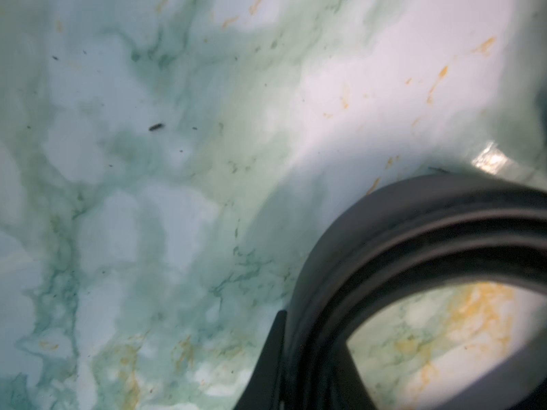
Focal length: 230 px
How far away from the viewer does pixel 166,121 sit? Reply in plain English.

Around 83 mm.

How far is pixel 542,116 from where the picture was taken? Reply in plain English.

It's roughly 55 mm from the lens.

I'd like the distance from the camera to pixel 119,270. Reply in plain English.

The depth is 111 mm.

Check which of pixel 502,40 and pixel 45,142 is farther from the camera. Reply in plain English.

That's pixel 45,142.

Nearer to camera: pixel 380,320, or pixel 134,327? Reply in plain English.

Pixel 380,320 is in front.

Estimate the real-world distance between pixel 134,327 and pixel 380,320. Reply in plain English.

I'd say 112 mm.

